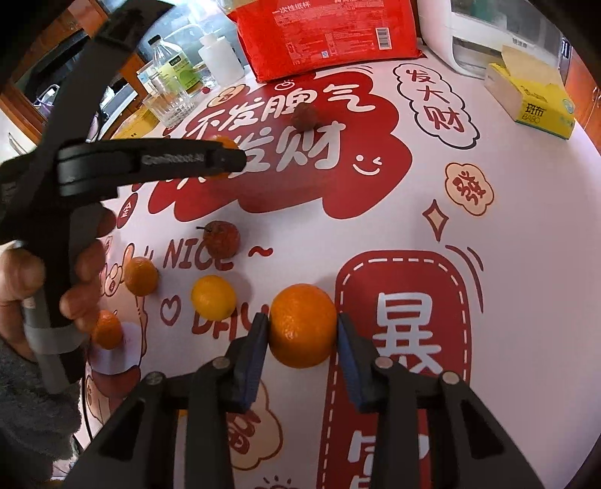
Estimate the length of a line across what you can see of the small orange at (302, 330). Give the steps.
True size ≈ 4.6 cm
Edge pixels: (301, 368), (304, 283)
Apparent size = √((304 − 301)² + (368 − 283)²) = 85 px
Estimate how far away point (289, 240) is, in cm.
17.9
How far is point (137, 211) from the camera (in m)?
0.270
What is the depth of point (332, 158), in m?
0.199
